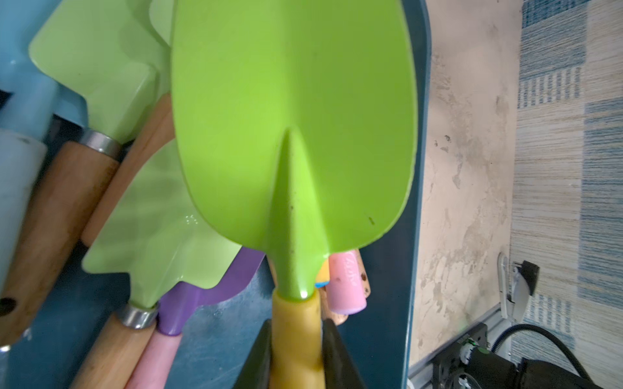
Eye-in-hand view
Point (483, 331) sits 43.5 cm from the camera.
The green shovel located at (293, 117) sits 5.7 cm from the camera.
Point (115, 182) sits 10.0 cm from the camera.
